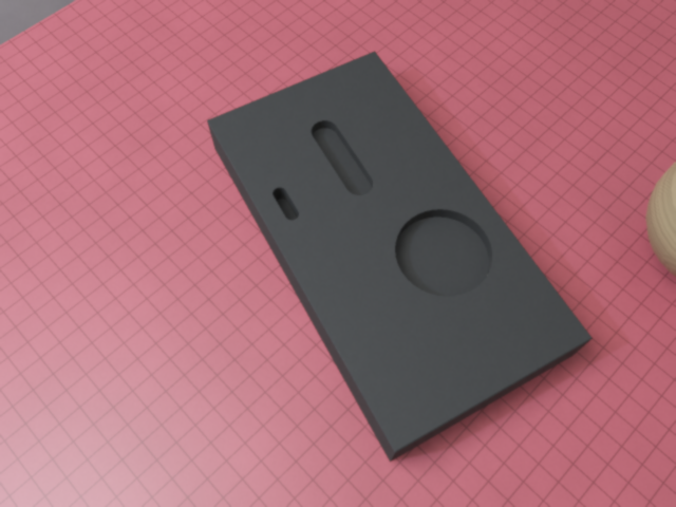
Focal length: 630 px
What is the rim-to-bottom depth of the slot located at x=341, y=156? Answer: 0.7 cm
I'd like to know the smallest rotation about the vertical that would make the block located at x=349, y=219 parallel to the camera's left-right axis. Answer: 61 deg
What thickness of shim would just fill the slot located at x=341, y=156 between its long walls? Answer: 1.4 cm
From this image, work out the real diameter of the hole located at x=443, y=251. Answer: 4.6 cm
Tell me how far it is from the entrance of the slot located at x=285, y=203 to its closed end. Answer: 1.1 cm
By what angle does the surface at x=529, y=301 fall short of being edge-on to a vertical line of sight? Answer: 90 deg
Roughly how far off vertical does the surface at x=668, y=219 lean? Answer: 13 deg
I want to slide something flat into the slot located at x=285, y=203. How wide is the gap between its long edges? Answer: 0.7 cm
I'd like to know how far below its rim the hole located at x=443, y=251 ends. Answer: 0.8 cm
